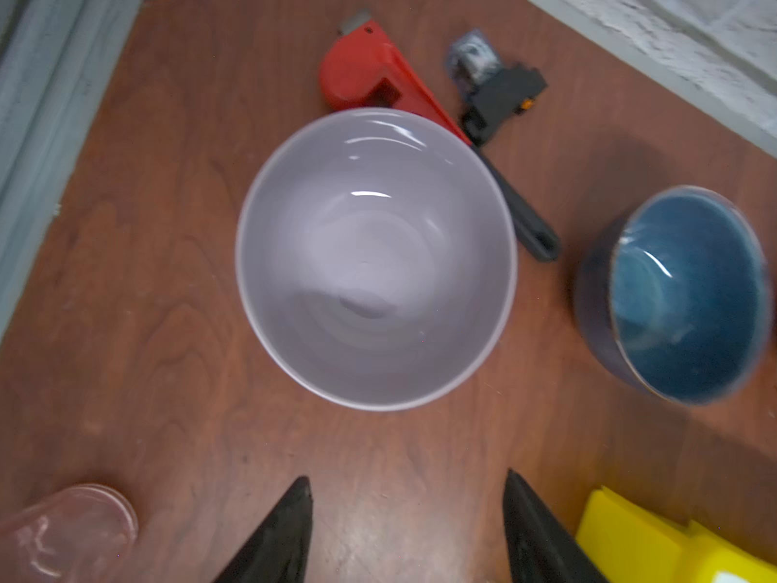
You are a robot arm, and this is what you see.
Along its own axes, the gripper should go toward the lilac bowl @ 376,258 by two centimetres to the left and one centimetre up.
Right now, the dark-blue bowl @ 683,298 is thirty-one centimetres from the gripper tips.
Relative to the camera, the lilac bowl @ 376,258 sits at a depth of twenty-four centimetres.
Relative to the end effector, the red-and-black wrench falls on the left.
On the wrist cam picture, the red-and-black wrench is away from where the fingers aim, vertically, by eleven centimetres up.
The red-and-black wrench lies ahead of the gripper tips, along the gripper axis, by twenty-one centimetres.
